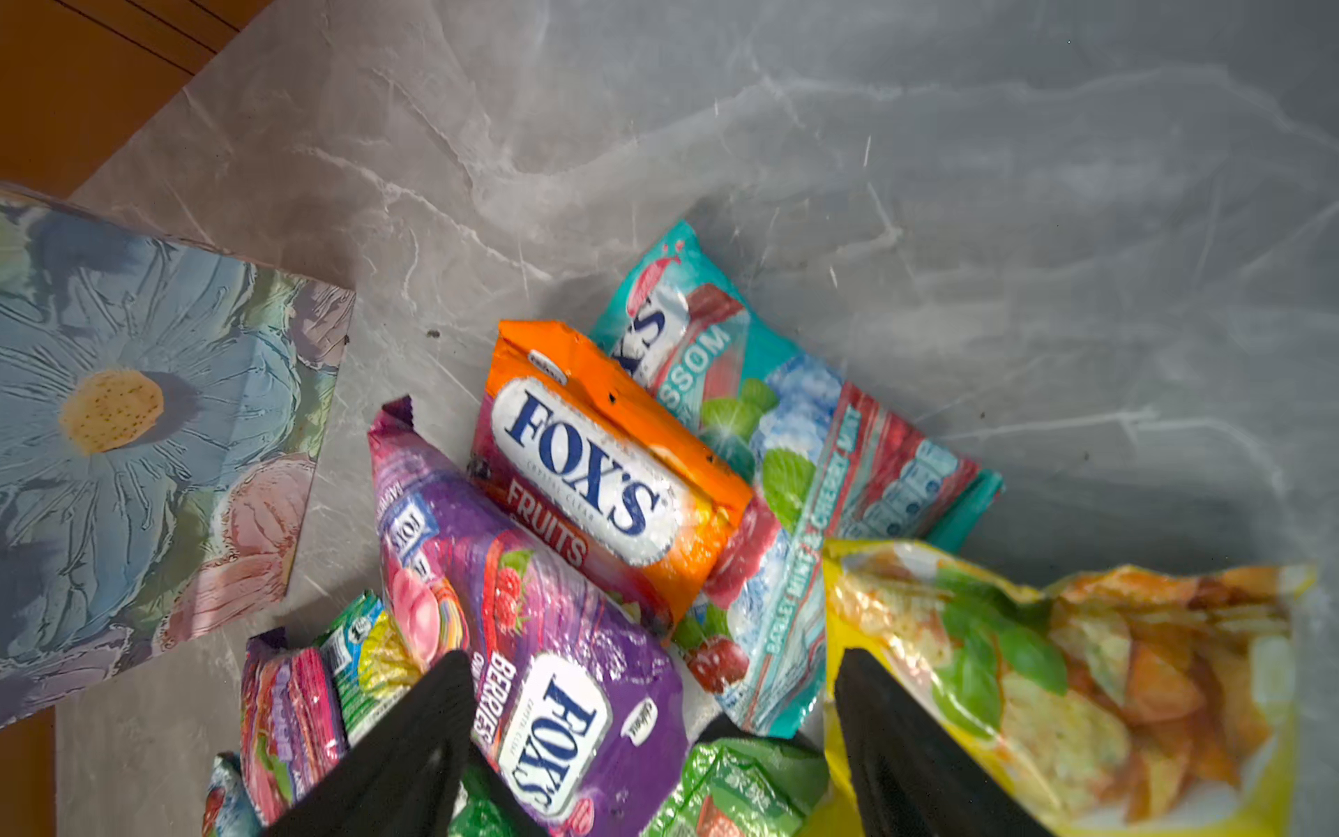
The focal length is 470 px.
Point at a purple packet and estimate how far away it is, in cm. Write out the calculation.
Pixel: (579, 690)
Endpoints: (377, 511), (664, 798)
Apparent size = sqrt((664 - 377)^2 + (798 - 511)^2) = 406 px
True size: about 14.8 cm
Depth = focal length * true size / apparent size = 470 * 14.8 / 406 = 17.1 cm
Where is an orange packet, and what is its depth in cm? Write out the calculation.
Pixel: (593, 466)
Endpoints: (489, 376), (713, 565)
Apparent size = sqrt((713 - 489)^2 + (565 - 376)^2) = 293 px
True size: about 12.2 cm
Depth = focal length * true size / apparent size = 470 * 12.2 / 293 = 19.6 cm
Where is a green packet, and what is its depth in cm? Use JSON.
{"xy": [750, 789], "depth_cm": 18.8}
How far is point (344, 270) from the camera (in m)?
0.321
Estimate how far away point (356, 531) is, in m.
0.300
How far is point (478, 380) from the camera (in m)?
0.266
